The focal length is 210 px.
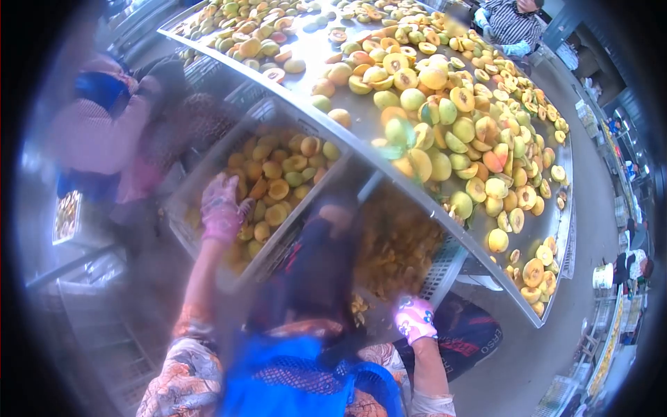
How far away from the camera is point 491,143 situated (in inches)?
15.74

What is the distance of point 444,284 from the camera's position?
0.52m

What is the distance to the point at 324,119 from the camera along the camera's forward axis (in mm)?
393

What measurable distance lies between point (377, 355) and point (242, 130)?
2.380ft

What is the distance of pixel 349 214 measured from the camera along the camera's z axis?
0.36 metres

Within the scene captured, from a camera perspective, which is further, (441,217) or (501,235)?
(501,235)

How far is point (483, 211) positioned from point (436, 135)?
0.21 metres

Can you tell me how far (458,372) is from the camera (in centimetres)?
29.3

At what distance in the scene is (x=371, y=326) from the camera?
2.366 feet

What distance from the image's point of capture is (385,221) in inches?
27.34

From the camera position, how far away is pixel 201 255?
1.088ft

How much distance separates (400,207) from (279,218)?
0.41 metres

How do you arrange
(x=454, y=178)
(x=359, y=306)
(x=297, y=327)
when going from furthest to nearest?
(x=359, y=306) → (x=454, y=178) → (x=297, y=327)

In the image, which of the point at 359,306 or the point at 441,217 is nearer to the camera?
the point at 441,217

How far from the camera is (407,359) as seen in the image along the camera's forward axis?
0.35m

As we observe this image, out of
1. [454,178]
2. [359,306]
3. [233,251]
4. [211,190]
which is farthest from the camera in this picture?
[359,306]

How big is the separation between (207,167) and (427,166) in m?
0.60

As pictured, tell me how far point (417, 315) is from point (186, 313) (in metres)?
0.42

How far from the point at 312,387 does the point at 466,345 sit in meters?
0.30

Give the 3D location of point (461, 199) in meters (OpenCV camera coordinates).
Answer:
(0.245, -0.030, 0.395)

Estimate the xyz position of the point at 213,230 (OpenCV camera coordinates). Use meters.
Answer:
(-0.248, 0.030, 0.353)

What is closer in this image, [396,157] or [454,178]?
[396,157]

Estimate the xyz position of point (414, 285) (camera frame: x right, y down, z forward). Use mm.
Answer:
(225, 223, 621)
